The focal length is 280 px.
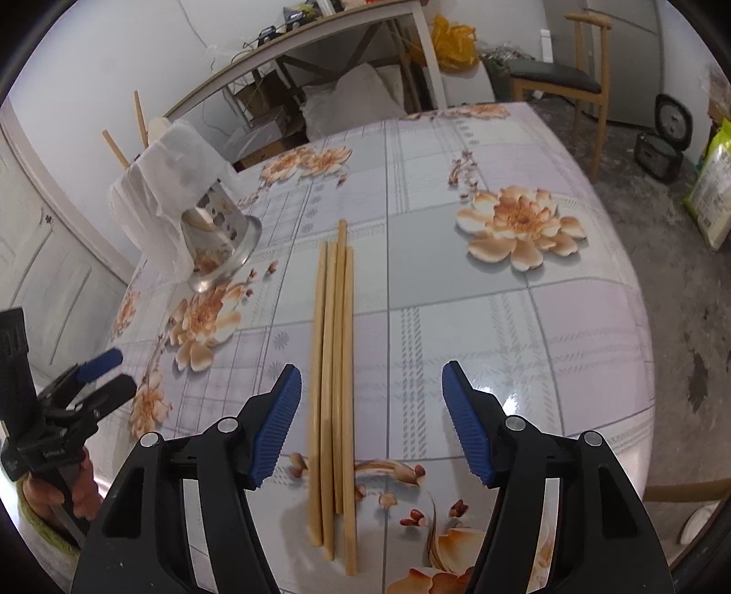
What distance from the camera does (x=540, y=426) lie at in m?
0.121

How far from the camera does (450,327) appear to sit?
173 mm

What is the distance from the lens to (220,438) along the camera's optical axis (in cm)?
6.6

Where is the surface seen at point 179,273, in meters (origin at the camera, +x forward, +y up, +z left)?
(0.238, 0.027, 0.199)

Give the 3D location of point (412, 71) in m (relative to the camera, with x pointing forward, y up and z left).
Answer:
(1.181, 1.294, -0.223)

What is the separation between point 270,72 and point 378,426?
2.137m

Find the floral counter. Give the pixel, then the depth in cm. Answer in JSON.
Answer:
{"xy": [571, 320], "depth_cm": 14.6}

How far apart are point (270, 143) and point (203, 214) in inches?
41.53

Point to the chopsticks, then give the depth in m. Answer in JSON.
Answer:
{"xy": [332, 366], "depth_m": 0.178}

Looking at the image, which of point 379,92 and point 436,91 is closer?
point 436,91

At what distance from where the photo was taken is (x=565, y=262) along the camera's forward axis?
0.554 feet

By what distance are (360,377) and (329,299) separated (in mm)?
66

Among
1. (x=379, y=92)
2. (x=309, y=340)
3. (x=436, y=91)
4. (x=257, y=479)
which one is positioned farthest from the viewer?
(x=379, y=92)

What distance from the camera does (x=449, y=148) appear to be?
0.944 ft

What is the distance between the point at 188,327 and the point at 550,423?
331 mm

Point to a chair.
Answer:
(576, 78)

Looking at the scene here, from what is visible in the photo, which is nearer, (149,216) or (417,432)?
(417,432)

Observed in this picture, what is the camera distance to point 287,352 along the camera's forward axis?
0.200 meters

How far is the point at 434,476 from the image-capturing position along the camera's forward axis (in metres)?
0.126

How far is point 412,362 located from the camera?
16.8cm
